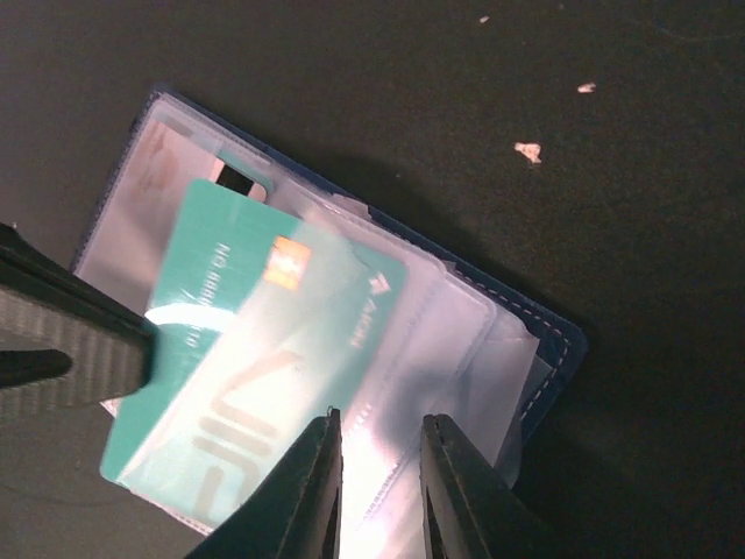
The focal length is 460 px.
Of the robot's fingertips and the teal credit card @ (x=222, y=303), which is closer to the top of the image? The teal credit card @ (x=222, y=303).
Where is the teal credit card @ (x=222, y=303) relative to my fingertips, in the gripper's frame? Left by 0.037 metres, then up by 0.020 metres, then forward by 0.022 metres.
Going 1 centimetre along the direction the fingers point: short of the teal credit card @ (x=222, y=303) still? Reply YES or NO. YES.
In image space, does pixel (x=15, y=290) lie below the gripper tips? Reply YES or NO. NO.
